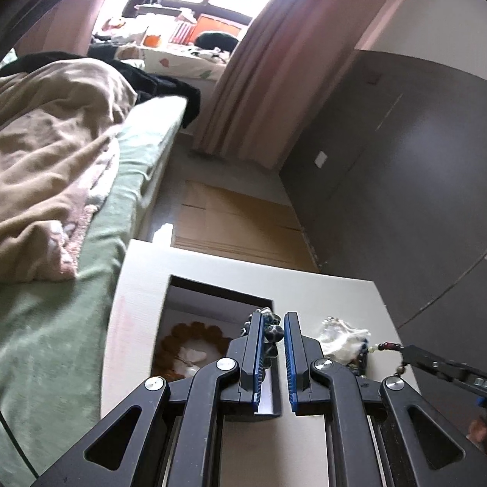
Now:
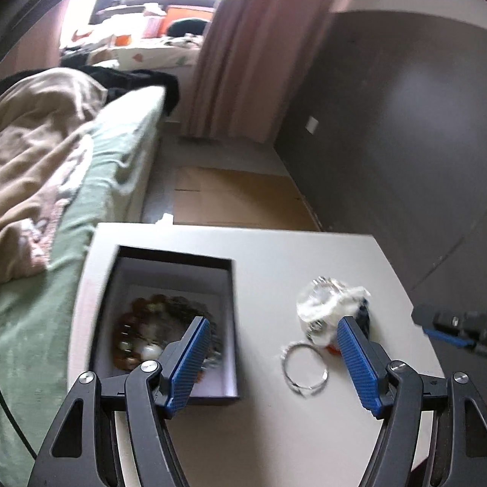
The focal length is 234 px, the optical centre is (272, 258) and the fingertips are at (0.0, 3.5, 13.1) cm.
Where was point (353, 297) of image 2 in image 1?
[357, 337]
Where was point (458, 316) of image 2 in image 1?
[438, 361]
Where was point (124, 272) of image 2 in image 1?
[168, 298]
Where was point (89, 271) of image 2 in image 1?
[122, 288]
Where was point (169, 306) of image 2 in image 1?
[206, 333]
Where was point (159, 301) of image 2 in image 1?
[198, 328]
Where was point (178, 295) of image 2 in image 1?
[214, 324]
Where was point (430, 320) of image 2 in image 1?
[415, 359]
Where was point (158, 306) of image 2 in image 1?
[197, 332]
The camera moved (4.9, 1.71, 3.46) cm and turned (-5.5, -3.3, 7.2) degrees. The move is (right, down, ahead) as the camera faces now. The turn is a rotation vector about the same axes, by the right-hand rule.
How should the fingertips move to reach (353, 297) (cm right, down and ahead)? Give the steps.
In image 1: (357, 337)
Lens distortion: too large to triangulate
Estimated depth ≈ 25.1 cm
Right of the camera ≈ 9.2 cm
Down from the camera ≈ 4.4 cm
Offset = (right, down, depth) − fingertips = (9.2, 4.4, 25.1) − (0.0, 3.5, 13.1) = (9.2, 0.9, 12.0) cm
Would the fingertips close on that exact spot? no
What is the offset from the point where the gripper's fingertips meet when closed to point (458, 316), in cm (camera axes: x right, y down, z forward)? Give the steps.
In image 1: (438, 361)
Lens distortion: too large to triangulate
Estimated depth ≈ 11.8 cm
Right of the camera ≈ 12.7 cm
Down from the camera ≈ 4.0 cm
Offset = (right, down, depth) − fingertips = (12.7, 4.0, 11.8) − (0.0, 3.5, 13.1) = (12.7, 0.5, -1.3) cm
Would the fingertips close on that exact spot? no
